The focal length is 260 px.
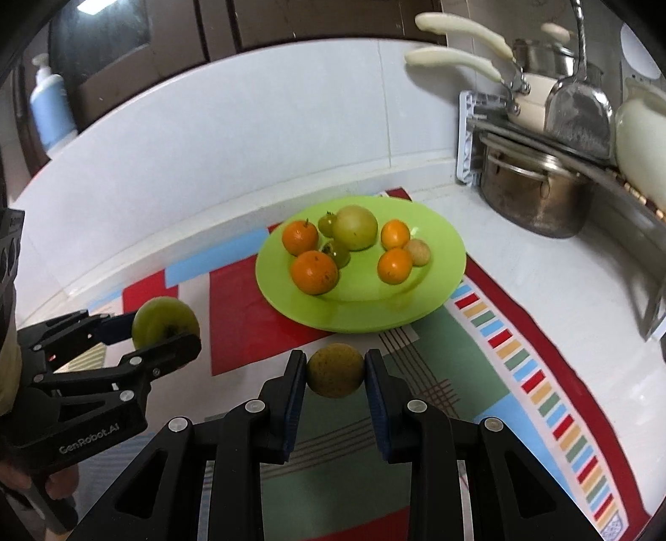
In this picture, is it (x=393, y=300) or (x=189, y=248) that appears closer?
(x=393, y=300)

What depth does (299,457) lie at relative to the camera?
140 millimetres

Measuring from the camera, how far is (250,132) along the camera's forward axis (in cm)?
27.7

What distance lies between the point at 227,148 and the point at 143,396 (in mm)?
288

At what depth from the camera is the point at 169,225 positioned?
304mm

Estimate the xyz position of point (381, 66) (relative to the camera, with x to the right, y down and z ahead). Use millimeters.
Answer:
(64, -278, 268)

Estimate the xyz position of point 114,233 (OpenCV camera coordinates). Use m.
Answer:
(-0.310, -0.058, 0.271)

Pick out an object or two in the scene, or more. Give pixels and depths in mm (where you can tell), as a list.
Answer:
- blue soap bottle (52,110)
- patterned mat (518,368): 158 mm
- small yellow-brown fruit (335,368): 106 mm

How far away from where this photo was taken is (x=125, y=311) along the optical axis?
0.273 metres

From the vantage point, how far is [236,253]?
0.319 meters

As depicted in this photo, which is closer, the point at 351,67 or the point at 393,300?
the point at 393,300

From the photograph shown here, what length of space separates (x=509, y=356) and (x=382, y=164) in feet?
1.017

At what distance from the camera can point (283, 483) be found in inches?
4.96

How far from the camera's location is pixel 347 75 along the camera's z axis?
26.8cm

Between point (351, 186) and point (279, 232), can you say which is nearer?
point (279, 232)

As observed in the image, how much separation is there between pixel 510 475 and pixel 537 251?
0.311m

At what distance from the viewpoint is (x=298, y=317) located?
0.688 feet

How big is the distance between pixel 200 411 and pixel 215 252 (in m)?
0.212
